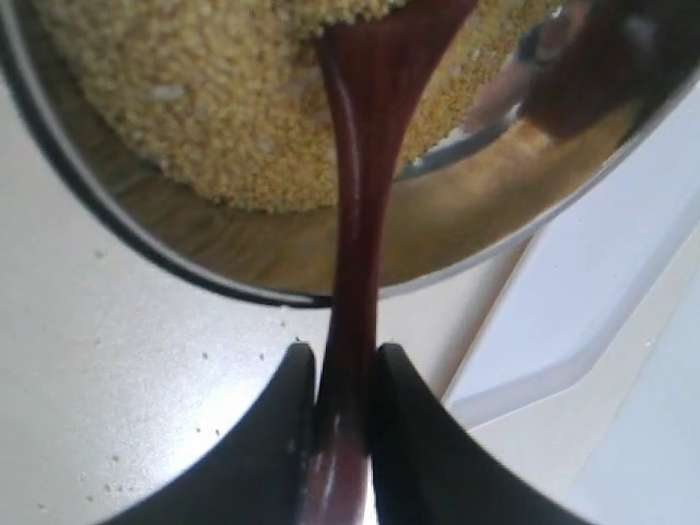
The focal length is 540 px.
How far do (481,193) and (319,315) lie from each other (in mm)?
101

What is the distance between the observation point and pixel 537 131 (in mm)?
139

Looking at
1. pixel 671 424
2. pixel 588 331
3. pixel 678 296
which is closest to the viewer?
pixel 588 331

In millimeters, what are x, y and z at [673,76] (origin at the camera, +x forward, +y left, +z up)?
(127, -76, 38)

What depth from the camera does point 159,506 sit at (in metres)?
0.061

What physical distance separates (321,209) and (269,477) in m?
0.061

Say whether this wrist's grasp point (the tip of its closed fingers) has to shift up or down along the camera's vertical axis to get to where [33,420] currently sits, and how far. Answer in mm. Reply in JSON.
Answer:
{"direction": "down", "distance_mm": 23}

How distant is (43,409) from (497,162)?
152 millimetres

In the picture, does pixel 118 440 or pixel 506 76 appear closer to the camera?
pixel 506 76

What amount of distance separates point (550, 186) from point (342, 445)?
0.265 ft

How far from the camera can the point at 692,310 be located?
0.517 meters

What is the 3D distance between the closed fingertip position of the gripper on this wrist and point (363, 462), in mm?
20

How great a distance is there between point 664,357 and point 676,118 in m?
0.382

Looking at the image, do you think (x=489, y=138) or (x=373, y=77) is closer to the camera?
(x=373, y=77)

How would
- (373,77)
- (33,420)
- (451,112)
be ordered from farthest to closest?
1. (33,420)
2. (451,112)
3. (373,77)

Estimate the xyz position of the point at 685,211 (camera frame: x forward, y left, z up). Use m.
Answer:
(0.374, -0.232, 0.019)

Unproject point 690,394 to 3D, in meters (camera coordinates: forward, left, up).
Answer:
(0.564, -0.356, -0.160)

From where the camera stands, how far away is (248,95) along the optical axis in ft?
0.287

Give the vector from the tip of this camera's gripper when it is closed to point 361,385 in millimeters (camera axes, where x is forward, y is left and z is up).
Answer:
(-17, -3, 4)

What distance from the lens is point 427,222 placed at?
13.1 centimetres

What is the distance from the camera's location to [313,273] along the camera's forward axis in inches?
4.15

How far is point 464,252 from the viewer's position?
0.128m

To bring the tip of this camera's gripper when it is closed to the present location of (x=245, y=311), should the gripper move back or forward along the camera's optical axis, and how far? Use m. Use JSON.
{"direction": "forward", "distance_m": 0.070}

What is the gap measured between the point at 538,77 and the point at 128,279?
12.4cm

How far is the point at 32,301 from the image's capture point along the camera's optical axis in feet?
0.467

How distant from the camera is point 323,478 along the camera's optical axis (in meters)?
0.101
